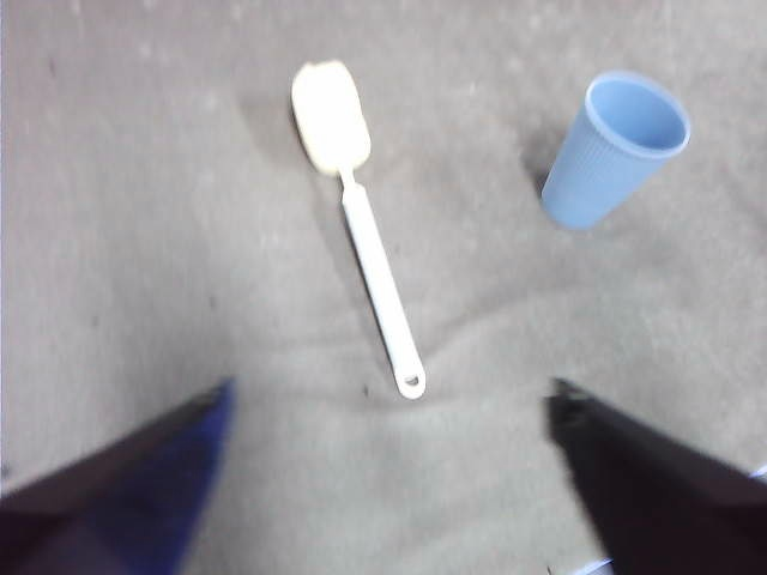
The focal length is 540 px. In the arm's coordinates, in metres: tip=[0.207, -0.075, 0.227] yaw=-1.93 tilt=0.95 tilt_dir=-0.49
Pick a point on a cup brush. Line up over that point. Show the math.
Cup brush: at (360, 227)
Going straight down, the gripper lands at: (327, 543)
Offset right in the picture ≈ 0.010 m
Offset up in the picture ≈ 0.217 m
Picture right, in the arm's axes = (cos(yaw), sin(yaw)) = (cos(-1.93), sin(-1.93)) = (-0.352, -0.936)
Picture up, in the arm's axes = (-sin(yaw), cos(yaw)) = (0.936, -0.352)
Move = offset right × picture right + offset up × picture up = 0.010 × (-0.352, -0.936) + 0.217 × (0.936, -0.352) = (0.200, -0.086) m
Goal = tip + move = (0.207, -0.075) + (0.200, -0.086) = (0.407, -0.161) m
Length of the move = √(0.200² + (-0.086)²) = 0.218 m
Lined up before the move (within 0.02 m)? 0.218 ≥ 0.02, so no
